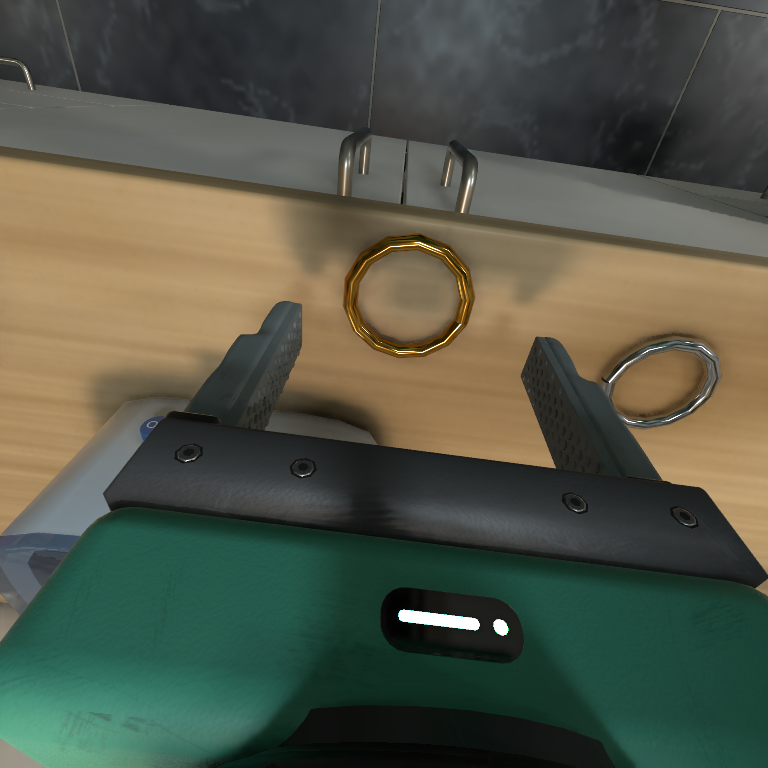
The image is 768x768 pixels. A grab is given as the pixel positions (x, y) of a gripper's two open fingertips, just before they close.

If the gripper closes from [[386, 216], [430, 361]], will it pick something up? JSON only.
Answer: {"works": true}

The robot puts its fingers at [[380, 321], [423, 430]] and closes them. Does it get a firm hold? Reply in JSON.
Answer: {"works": false, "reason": "slips"}

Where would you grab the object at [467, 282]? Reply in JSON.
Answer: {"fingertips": [[321, 297], [495, 297]]}

